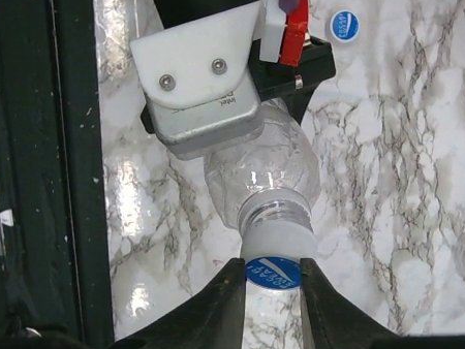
Which side of the marble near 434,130 needs a block so the blue bottle cap near 344,24 can't slide sideways into it, left or right, from the camera's view? Return JSON.
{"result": "left"}
Which way does the marble slide in the picture if it's pulled toward the blue bottle cap near 344,24, right or left? Return JSON.
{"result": "left"}
Trimming the image upward from its lower edge, which of the blue bottle cap near 344,24 or the marble is the last to be trimmed off? Return JSON.
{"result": "the blue bottle cap"}
